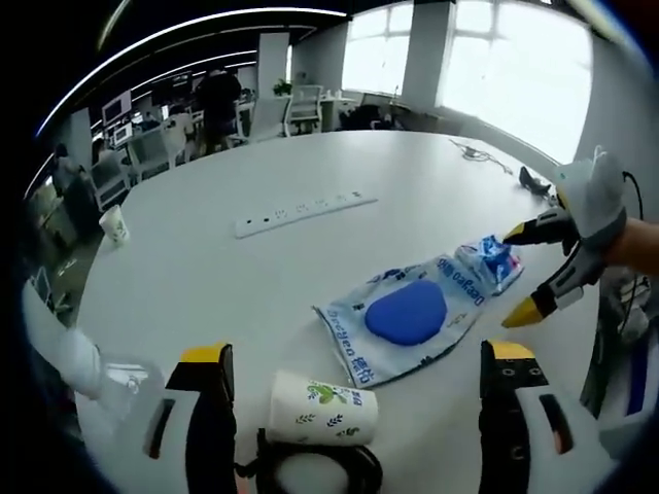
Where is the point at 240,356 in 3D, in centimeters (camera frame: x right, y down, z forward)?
(-12.1, 11.5, 20.2)

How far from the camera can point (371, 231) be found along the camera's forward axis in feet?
1.23

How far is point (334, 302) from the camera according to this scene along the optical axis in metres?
0.25

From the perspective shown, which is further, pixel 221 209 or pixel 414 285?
pixel 221 209

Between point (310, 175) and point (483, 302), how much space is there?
1.550 feet

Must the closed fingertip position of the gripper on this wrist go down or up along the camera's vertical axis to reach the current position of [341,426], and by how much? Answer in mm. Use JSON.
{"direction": "down", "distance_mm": 74}

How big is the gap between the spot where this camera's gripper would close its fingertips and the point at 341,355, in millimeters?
97

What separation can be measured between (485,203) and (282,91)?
129.98 inches

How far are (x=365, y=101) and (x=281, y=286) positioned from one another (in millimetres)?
2897

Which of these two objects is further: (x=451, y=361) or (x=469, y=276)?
(x=469, y=276)

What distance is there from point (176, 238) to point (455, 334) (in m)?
0.49

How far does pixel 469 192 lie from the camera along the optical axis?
0.55 meters

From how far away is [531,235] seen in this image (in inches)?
8.38

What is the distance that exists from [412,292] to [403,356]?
8.7 centimetres

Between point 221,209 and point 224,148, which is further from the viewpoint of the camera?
point 224,148

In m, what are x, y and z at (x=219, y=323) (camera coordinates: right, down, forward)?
(-0.161, 0.087, 0.226)

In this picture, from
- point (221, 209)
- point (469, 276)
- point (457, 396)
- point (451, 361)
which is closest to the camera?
point (457, 396)

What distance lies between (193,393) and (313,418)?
3.72 inches

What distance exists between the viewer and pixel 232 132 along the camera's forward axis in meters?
1.89

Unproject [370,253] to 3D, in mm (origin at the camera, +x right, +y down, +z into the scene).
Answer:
(32, 0, 335)

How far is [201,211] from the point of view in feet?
1.29

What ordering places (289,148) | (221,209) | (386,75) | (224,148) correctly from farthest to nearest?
(386,75)
(224,148)
(289,148)
(221,209)

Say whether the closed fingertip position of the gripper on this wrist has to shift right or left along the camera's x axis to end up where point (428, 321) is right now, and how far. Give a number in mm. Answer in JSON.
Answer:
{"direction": "right", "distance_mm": 97}

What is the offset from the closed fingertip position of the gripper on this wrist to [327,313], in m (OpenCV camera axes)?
(-0.020, 0.014, 0.107)

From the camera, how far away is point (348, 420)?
12.5 centimetres

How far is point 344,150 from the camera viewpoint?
2.260 feet

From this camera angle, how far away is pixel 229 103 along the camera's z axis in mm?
1648
